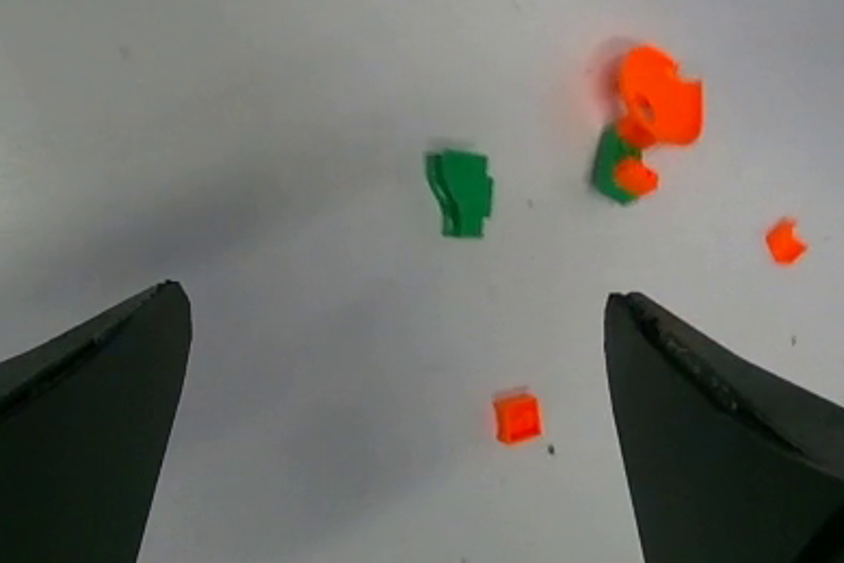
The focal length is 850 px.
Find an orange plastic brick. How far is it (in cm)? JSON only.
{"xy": [513, 410], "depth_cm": 33.4}
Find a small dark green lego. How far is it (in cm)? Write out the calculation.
Pixel: (457, 176)
Edges: (458, 150), (458, 237)
Size in the image = 237 − 150 = 87 px
Actual size ≈ 3.3 cm
Depth = focal length × actual size ÷ size in the image = 850 × 3.3 ÷ 87 = 32.2 cm
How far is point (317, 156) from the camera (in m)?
0.305
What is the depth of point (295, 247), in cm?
30.0
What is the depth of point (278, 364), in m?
0.296
